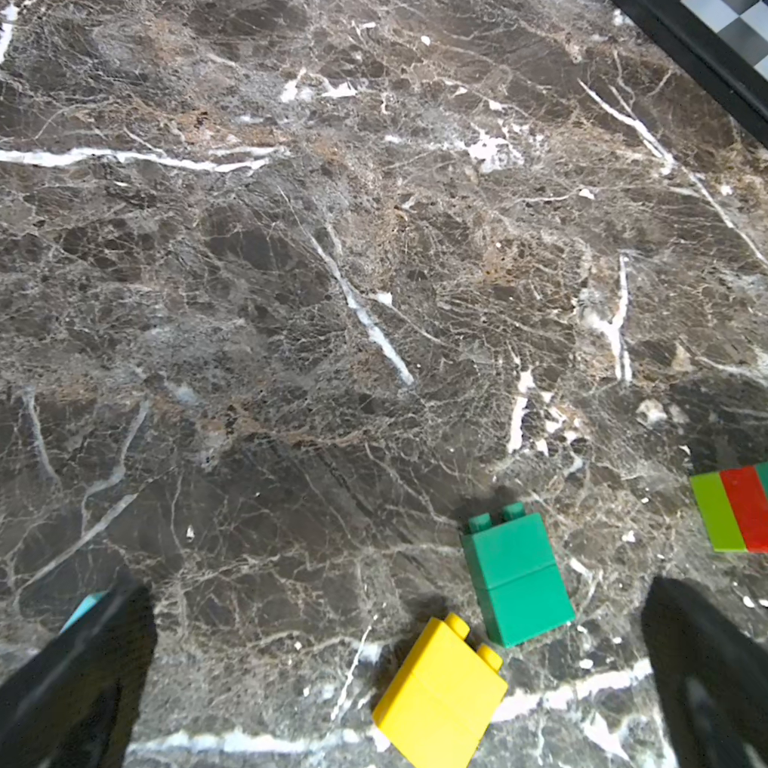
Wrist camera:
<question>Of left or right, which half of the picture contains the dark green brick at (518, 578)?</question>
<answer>right</answer>
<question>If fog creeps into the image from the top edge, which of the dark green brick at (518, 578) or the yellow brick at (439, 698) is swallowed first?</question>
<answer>the dark green brick</answer>
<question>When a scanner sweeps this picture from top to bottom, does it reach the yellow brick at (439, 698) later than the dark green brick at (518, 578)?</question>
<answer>yes</answer>
